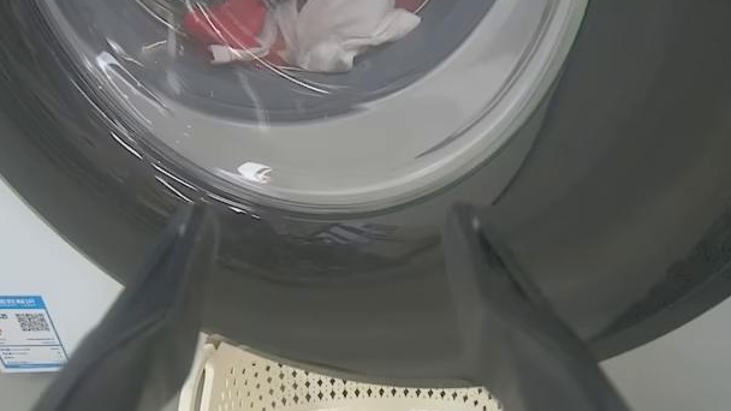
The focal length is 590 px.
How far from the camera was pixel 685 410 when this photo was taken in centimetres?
62.7

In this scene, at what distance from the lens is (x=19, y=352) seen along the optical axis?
1.893 ft

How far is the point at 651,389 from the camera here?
643 mm

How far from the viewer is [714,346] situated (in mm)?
686

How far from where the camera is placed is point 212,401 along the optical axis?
473 millimetres

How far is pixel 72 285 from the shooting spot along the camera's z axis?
51.8 cm
